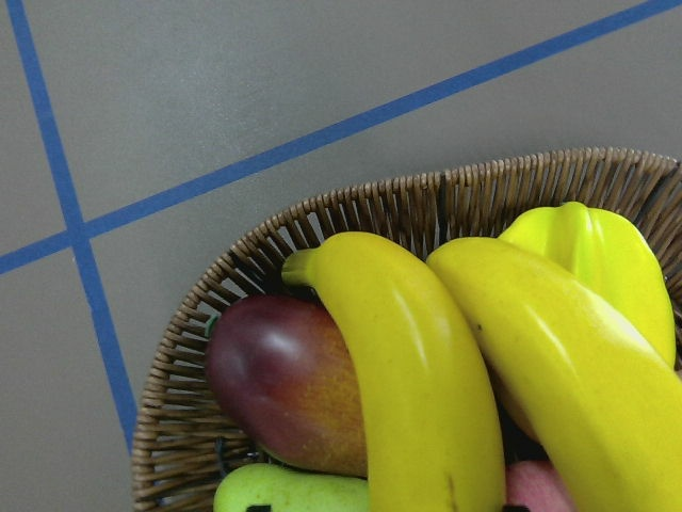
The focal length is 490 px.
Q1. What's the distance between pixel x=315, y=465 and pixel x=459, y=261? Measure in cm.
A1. 9.2 centimeters

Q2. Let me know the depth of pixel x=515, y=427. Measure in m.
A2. 0.158 meters.

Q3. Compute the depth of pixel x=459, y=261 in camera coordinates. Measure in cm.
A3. Roughly 17.1 centimeters.

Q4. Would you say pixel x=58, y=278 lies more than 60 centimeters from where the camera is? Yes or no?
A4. No.

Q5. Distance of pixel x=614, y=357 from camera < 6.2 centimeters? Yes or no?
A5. No.

